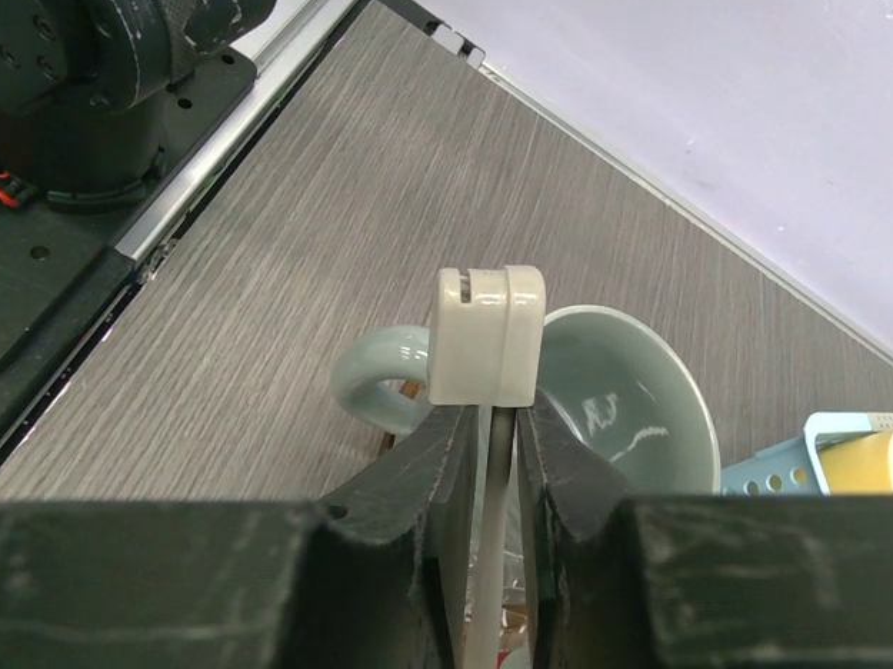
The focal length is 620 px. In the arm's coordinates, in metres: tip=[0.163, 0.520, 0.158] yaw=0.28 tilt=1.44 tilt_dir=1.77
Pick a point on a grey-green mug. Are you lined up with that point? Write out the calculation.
Grey-green mug: pixel (617, 390)
Going straight down, the gripper lands at: (315, 516)
Error right in the image ≈ 0.088 m
Error up in the image ≈ 0.043 m
Image right, in the arm's axes = (cos(yaw), sin(yaw)) = (cos(0.28), sin(0.28)) = (0.961, 0.276)
Image up, in the arm's axes = (-sin(yaw), cos(yaw)) = (-0.276, 0.961)
Move = error right · image right + error up · image up = 0.088 · (0.961, 0.276) + 0.043 · (-0.276, 0.961) = (0.073, 0.066) m
Goal = tip + move = (0.163, 0.520) + (0.073, 0.066) = (0.236, 0.586) m
Distance to move = √(0.073² + 0.066²) = 0.098 m
Lined up (within 0.02 m)? 0.098 ≥ 0.02, so no
